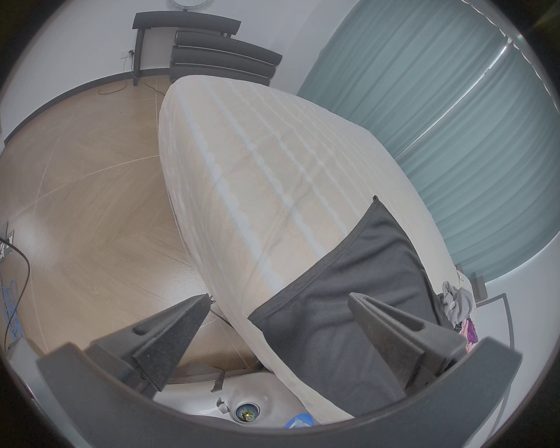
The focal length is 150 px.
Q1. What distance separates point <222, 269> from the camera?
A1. Around 8.0 inches.

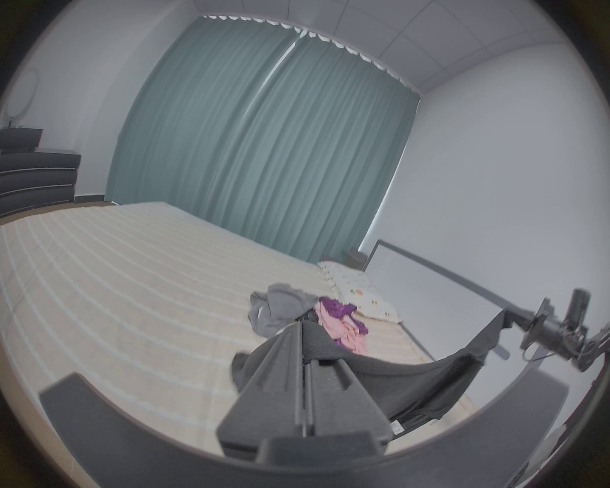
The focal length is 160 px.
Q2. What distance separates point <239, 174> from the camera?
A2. Around 57.8 inches.

